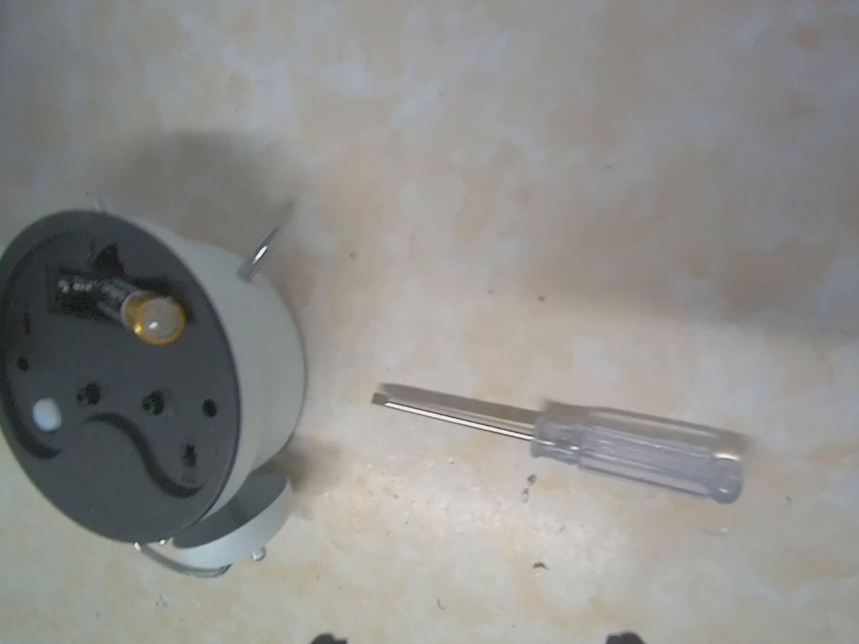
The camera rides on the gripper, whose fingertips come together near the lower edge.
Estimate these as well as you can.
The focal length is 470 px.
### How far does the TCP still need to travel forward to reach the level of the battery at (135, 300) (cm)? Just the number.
9

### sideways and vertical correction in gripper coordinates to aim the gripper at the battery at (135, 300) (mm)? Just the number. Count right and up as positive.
-114, 36

